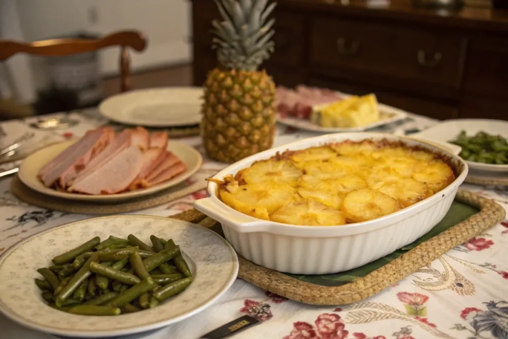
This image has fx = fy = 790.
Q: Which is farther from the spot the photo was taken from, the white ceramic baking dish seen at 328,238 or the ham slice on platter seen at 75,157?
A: ham slice on platter
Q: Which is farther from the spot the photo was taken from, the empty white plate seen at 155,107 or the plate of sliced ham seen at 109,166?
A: empty white plate
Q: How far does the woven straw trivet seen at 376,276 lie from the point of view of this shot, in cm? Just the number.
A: 96.3
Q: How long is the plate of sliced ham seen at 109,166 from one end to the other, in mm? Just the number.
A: 278
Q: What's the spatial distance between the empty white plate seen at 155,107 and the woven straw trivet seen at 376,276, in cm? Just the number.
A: 76.6
